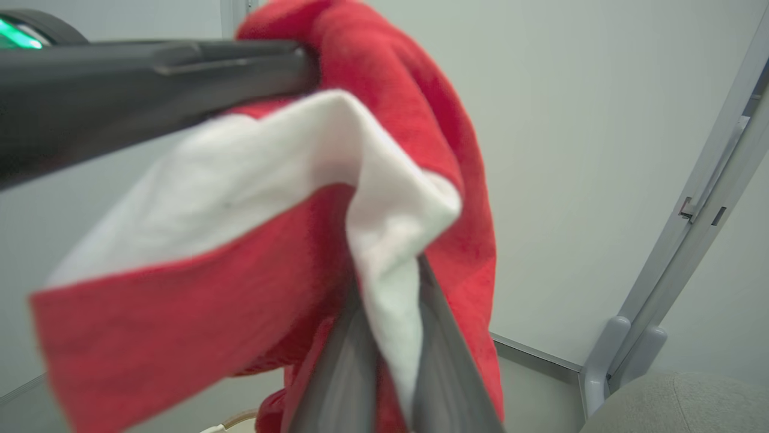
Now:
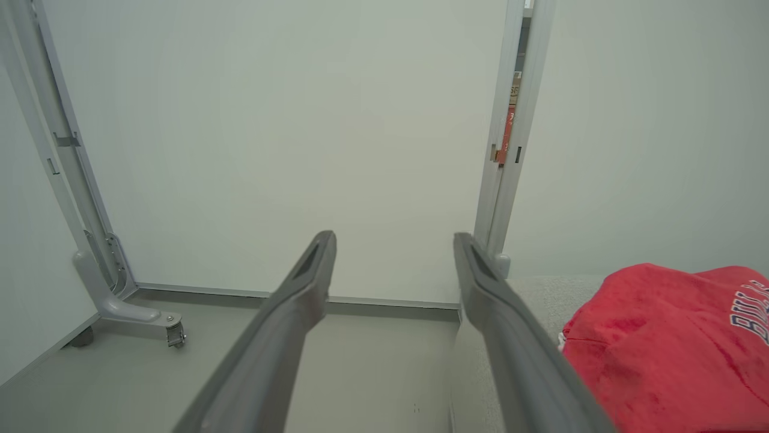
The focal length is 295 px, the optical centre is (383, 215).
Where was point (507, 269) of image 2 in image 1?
[656, 349]
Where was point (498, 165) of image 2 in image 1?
[688, 222]
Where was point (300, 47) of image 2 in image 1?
[481, 56]
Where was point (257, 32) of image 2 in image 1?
[440, 37]
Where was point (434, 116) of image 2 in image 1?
[619, 151]
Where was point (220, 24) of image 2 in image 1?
[406, 26]
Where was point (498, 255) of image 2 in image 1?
[653, 327]
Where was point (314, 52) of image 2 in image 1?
[495, 62]
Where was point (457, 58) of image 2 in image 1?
[669, 89]
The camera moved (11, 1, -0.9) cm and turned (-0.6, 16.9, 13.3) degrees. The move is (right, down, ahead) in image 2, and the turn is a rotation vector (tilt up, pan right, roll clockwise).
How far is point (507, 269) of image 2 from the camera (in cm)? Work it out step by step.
Same point in image 1: (656, 349)
Lens distortion: too large to triangulate
Depth by eye ≈ 72.2 cm
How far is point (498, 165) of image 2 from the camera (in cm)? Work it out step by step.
Same point in image 1: (688, 222)
Lens distortion: too large to triangulate
Depth by eye ≈ 64.8 cm
